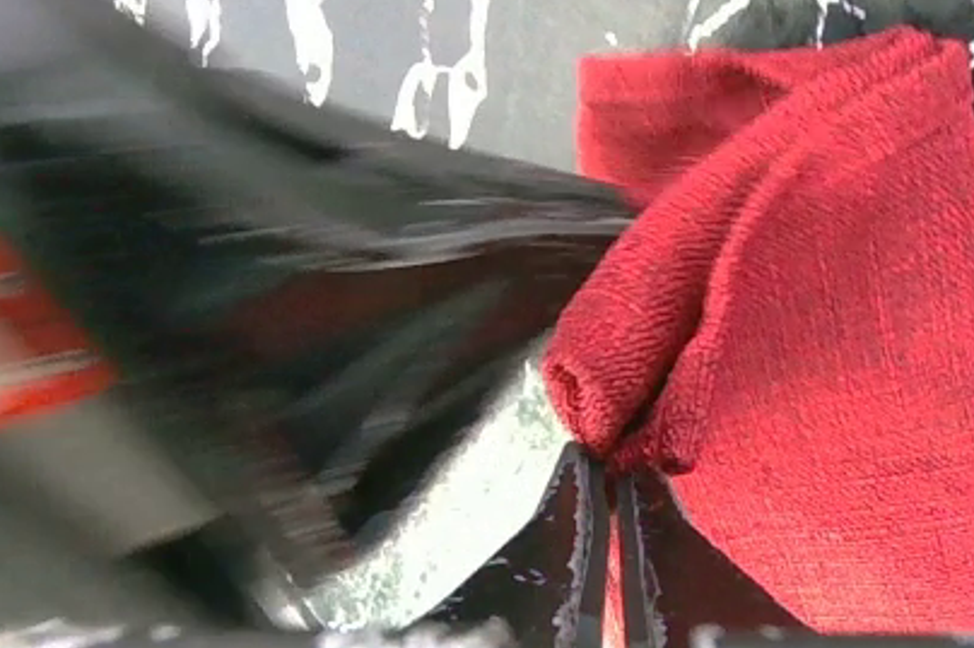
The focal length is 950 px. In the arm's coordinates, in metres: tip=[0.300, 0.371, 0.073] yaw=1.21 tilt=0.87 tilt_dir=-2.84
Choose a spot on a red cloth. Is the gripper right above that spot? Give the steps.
Red cloth: at (794, 333)
Going straight down, the gripper lands at: (789, 377)
Offset right in the picture ≈ 0.018 m
Offset up in the picture ≈ 0.017 m
Picture right, in the arm's axes = (cos(yaw), sin(yaw)) = (cos(1.21), sin(1.21)) = (0.353, 0.936)
Picture up, in the arm's axes = (-sin(yaw), cos(yaw)) = (-0.936, 0.353)
Move = offset right × picture right + offset up × picture up = 0.018 × (0.353, 0.936) + 0.017 × (-0.936, 0.353) = (-0.010, 0.023) m
New position = tip + move = (0.300, 0.371) + (-0.010, 0.023) = (0.290, 0.394) m
Distance to move = √((-0.010)² + 0.023²) = 0.025 m
Lined up (within 0.02 m)? 0.025 ≥ 0.02, so no
